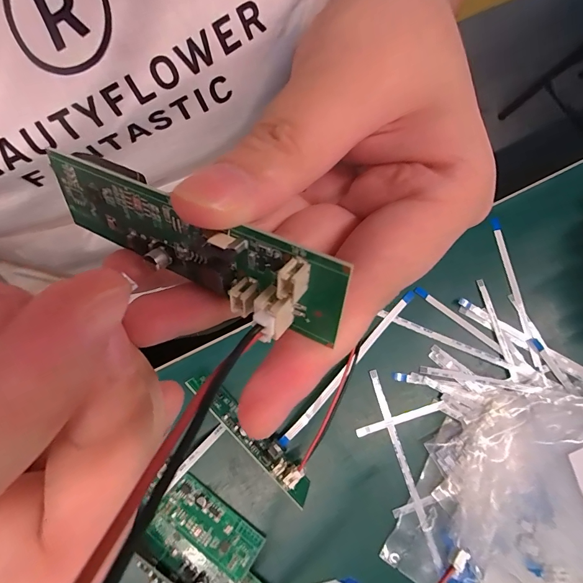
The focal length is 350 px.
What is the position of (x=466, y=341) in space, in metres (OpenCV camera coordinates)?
(0.102, 0.029, 0.205)

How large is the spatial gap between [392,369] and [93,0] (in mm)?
205

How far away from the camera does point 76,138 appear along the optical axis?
0.133 metres

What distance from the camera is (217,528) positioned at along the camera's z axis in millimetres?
181

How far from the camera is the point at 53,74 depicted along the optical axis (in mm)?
122

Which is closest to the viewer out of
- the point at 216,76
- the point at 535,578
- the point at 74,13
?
the point at 74,13

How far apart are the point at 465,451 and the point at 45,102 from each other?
9.63 inches

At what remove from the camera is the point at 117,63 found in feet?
0.404

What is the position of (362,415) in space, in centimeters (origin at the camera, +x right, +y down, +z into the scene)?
(4.0, 6.9, 19.8)

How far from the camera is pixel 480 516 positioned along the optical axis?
17.5cm

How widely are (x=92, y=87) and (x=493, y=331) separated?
22.8 cm

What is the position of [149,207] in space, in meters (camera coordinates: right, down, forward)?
(-0.032, -0.019, 0.078)

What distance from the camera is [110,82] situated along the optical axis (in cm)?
12.6

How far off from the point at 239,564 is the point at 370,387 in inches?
4.32

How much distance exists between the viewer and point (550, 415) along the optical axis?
181 millimetres

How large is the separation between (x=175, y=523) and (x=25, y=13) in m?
0.221

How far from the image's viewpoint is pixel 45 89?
0.123 metres

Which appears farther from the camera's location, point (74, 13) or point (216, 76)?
point (216, 76)

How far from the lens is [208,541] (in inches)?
7.01

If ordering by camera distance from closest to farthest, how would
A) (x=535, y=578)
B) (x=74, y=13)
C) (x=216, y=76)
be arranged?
(x=74, y=13) → (x=216, y=76) → (x=535, y=578)

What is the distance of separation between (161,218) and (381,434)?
0.171 m

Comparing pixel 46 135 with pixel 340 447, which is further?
pixel 340 447
